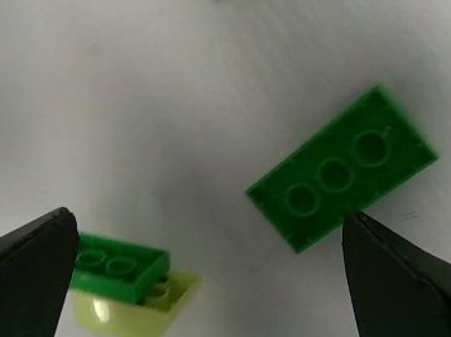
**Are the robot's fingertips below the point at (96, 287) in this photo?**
No.

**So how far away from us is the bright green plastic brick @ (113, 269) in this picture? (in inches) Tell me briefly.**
It's about 8.7 inches away.

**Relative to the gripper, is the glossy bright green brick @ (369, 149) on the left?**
No.

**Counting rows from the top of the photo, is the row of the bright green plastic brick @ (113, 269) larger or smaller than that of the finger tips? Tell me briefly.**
The row number is larger for the bright green plastic brick @ (113, 269).

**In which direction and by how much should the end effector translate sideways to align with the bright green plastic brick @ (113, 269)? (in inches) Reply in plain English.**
For the bright green plastic brick @ (113, 269): 1.8 inches to the left.

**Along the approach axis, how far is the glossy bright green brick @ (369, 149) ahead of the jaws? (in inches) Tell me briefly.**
About 1.2 inches.

